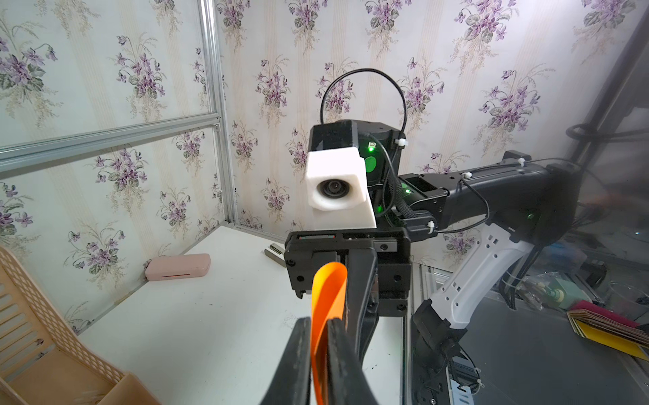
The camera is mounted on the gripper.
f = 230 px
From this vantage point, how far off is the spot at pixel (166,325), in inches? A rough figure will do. About 22 in.
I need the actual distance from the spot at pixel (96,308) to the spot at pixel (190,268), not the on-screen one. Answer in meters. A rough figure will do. About 0.22 m.
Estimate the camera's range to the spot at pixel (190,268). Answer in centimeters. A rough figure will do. About 67 cm.
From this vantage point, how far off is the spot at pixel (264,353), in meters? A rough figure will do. About 0.51 m.
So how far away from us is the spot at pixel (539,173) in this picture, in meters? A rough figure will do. About 0.30 m.
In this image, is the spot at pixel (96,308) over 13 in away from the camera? Yep.
